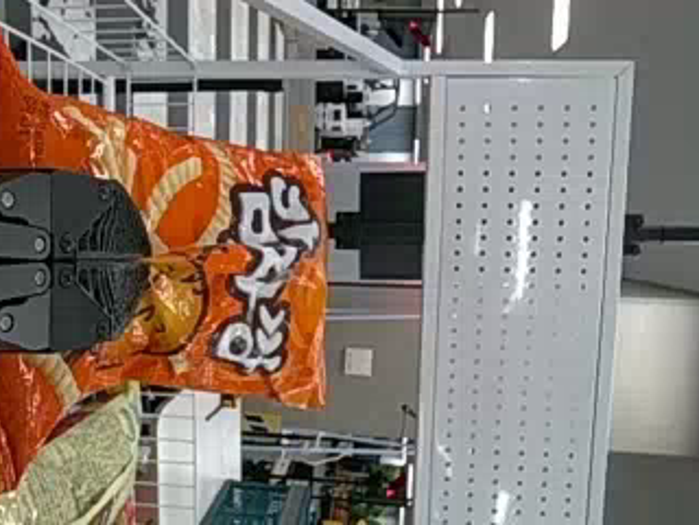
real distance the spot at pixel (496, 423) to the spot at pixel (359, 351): 1.69m
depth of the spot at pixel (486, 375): 0.50m
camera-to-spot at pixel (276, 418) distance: 2.22m
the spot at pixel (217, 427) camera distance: 1.26m
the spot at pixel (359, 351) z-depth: 2.18m
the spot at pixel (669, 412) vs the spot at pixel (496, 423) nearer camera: the spot at pixel (496, 423)
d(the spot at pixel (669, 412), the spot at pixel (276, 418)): 1.71m
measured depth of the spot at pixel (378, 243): 1.43m
